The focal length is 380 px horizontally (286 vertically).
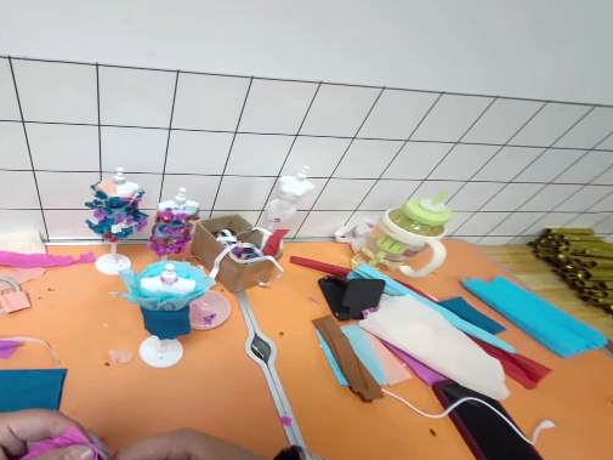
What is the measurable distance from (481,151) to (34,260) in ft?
2.759

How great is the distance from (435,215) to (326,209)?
19.3 centimetres

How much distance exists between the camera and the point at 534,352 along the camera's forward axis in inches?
30.12

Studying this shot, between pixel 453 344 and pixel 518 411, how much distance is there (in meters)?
0.147

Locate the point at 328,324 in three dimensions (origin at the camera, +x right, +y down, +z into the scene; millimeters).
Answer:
(29, 209, 663)

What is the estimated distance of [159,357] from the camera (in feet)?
1.630

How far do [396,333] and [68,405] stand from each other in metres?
0.502

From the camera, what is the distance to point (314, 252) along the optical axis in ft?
2.669

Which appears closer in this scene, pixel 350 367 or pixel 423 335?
pixel 350 367

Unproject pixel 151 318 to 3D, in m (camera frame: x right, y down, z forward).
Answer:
(-0.175, 0.136, 0.401)

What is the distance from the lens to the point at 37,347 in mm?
437

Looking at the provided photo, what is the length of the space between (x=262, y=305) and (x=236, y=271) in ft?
0.295

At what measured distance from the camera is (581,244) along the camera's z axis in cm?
111.5

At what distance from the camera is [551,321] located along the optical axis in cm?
85.0

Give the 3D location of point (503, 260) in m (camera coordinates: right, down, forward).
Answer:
(0.429, 0.097, 1.058)

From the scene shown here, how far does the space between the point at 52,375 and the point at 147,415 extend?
0.142 meters

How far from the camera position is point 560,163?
0.922 m

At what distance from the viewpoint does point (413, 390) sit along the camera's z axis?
0.612 meters

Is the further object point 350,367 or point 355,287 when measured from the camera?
point 355,287

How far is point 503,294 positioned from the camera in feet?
2.908
